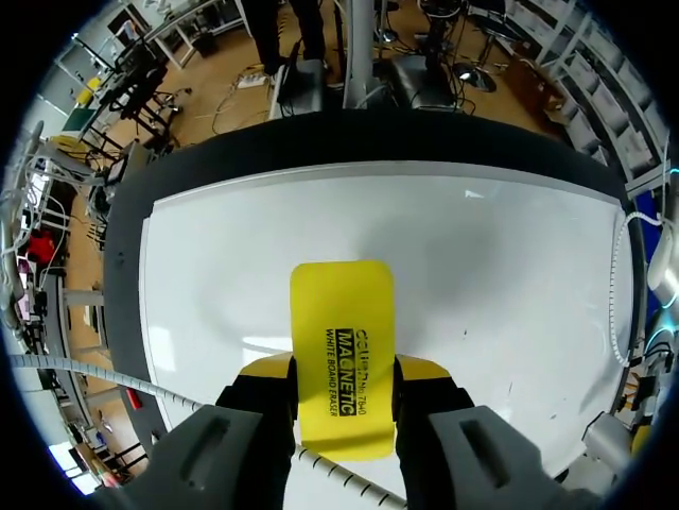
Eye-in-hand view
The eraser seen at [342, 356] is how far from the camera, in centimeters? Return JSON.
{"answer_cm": 9.0}
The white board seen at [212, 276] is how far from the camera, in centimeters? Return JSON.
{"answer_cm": 19.9}
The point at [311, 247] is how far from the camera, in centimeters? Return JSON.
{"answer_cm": 19.5}
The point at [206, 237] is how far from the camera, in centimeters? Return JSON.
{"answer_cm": 20.5}
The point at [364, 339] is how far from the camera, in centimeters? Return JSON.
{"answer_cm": 9.1}
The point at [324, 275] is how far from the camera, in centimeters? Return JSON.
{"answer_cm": 9.7}
